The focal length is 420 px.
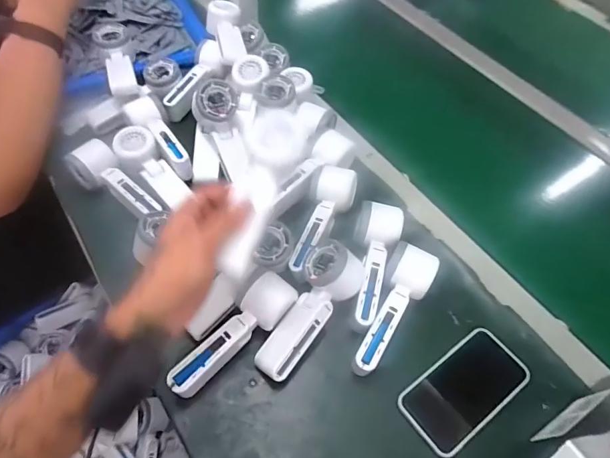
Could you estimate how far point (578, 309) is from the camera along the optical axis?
85.0 centimetres

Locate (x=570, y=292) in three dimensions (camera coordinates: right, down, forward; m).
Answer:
(0.521, 0.124, 0.859)

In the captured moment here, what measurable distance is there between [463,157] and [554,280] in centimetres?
31.1

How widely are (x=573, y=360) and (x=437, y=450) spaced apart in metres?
0.206

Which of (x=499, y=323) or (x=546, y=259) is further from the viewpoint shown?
(x=546, y=259)

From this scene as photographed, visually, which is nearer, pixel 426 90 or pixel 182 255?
pixel 182 255

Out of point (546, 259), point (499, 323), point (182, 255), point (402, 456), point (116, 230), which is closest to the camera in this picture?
point (182, 255)

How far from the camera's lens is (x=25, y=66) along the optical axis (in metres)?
0.554

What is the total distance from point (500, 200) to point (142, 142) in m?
0.722

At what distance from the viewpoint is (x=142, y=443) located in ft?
2.349

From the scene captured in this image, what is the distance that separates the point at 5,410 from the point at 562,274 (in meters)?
0.929

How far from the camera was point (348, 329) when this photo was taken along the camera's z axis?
0.493 meters

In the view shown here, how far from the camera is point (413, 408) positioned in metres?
0.459

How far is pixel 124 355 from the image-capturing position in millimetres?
318

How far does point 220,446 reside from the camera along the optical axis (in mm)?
429

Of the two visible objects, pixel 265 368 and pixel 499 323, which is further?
pixel 499 323

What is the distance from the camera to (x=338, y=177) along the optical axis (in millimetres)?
558

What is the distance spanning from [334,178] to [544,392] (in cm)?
34.4

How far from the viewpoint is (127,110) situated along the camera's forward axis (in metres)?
0.597

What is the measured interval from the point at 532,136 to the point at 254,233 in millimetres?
670

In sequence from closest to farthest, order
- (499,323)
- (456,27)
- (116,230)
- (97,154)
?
1. (499,323)
2. (97,154)
3. (116,230)
4. (456,27)

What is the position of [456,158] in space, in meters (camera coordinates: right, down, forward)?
(0.333, -0.156, 0.950)

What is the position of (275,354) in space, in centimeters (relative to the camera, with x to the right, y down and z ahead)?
(-3.2, 13.5, 45.3)
